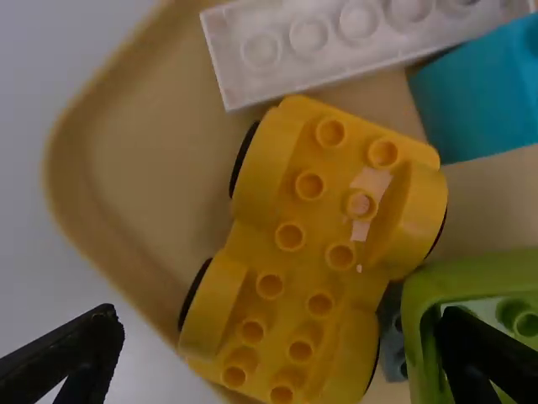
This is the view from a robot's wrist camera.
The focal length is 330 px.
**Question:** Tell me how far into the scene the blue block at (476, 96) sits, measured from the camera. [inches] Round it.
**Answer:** 4 inches

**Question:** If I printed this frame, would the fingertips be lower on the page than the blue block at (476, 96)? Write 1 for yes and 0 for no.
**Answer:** 1

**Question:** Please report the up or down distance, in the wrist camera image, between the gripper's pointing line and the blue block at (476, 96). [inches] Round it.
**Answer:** 2 inches up

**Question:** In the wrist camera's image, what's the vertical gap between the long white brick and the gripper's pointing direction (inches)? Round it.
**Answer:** 3 inches up

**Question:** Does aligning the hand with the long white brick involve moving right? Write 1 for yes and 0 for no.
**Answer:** 1

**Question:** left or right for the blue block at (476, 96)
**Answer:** right

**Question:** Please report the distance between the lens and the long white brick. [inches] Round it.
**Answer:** 4 inches

